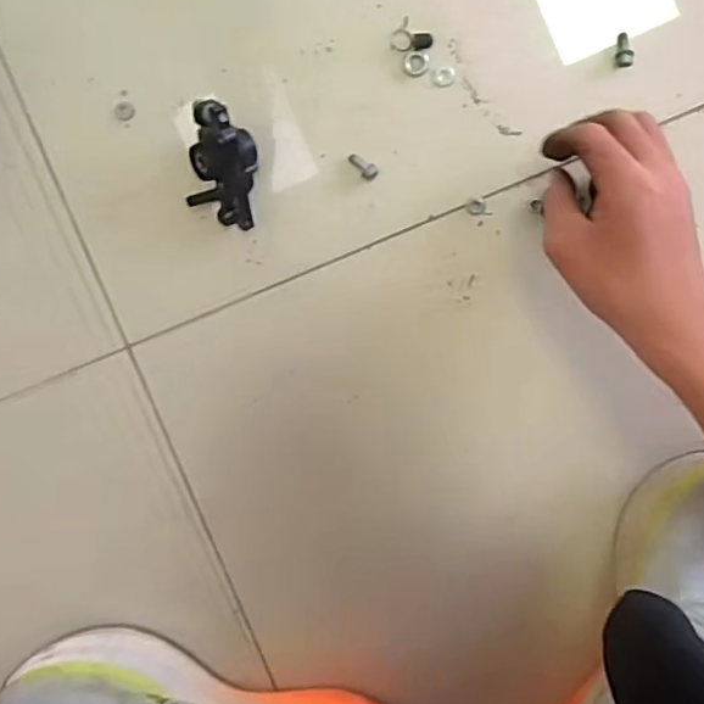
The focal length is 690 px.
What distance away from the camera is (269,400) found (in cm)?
49.6

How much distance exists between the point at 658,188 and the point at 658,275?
0.143ft

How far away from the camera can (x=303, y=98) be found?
0.436 meters

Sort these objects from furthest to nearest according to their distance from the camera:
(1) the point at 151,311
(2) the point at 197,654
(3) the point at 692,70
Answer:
(2) the point at 197,654, (1) the point at 151,311, (3) the point at 692,70

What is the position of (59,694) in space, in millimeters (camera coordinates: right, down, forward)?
(-185, 210, 513)

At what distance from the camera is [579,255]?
1.142 ft

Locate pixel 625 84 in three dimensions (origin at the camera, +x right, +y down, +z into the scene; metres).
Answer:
(0.175, -0.171, 0.400)

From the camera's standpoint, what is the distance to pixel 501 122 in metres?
0.421

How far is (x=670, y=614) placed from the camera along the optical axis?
314 mm

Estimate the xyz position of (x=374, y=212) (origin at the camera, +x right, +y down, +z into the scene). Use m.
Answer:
(0.016, -0.097, 0.450)

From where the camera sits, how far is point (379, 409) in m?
0.486

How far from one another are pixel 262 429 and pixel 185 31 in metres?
0.278

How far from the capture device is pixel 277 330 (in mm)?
482

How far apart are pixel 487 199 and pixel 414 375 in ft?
0.427

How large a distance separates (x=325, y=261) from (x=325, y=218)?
0.095 ft

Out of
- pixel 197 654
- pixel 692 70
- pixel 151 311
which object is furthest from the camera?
pixel 197 654

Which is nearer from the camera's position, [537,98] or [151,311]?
[537,98]

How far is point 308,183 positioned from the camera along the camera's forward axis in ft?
1.478

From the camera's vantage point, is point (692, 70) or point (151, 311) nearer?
point (692, 70)

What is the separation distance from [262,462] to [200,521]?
2.48 inches

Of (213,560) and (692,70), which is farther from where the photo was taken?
(213,560)

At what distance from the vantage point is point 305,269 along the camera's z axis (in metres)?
0.469

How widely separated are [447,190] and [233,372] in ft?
0.639
